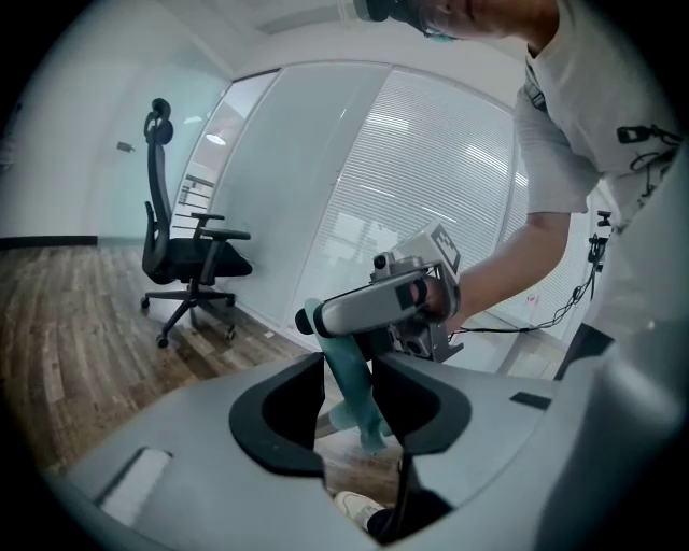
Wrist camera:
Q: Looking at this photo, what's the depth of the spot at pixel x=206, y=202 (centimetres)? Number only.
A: 194.6
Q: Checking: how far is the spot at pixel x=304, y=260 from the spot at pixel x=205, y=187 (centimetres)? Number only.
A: 234.7
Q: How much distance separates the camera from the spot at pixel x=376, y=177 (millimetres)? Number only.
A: 918
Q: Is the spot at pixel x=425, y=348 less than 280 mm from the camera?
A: yes
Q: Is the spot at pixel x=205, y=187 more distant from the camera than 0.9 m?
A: yes
